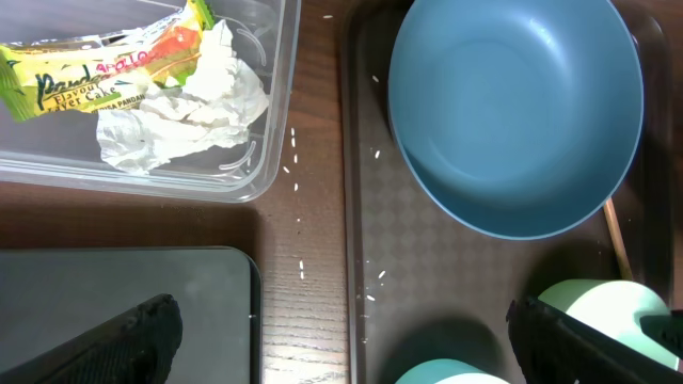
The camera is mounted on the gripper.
(1) I need the black tray near x=459, y=272 at the white tissue near x=193, y=117. Do I move it left or right in the picture?
A) right
B) left
Solution: B) left
(2) up or down in the image to move the gripper away from the white tissue near x=193, y=117?
A) up
B) down
Solution: B) down
(3) In the image, is the white tissue near x=193, y=117 down or up with respect to the black tray near x=459, y=272?
A) down
B) up
Solution: B) up
